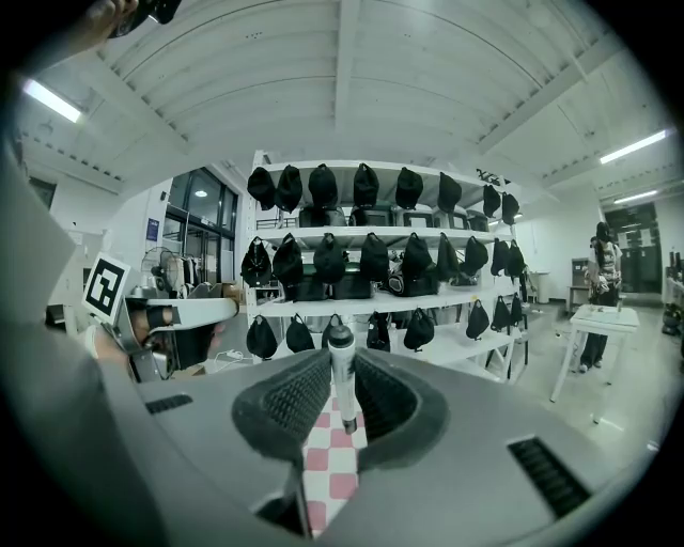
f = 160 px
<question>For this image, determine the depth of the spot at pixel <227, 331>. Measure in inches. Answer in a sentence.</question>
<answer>The estimated depth of the spot at pixel <227, 331> from the camera is 90.4 inches.</answer>
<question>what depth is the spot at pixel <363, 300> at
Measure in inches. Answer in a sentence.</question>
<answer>The camera sees the spot at pixel <363, 300> at a depth of 38.0 inches.</answer>
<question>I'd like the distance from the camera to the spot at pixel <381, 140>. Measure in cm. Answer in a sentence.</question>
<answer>From the viewpoint of this photo, the spot at pixel <381, 140> is 163.1 centimeters away.</answer>
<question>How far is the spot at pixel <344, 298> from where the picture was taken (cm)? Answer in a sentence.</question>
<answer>From the lens, the spot at pixel <344, 298> is about 102.9 centimeters away.</answer>
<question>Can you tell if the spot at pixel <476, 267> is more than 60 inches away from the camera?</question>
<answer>No.</answer>
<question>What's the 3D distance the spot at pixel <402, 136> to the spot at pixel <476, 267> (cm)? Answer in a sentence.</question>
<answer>Taking depth into account, the spot at pixel <402, 136> and the spot at pixel <476, 267> are 175.0 centimeters apart.</answer>
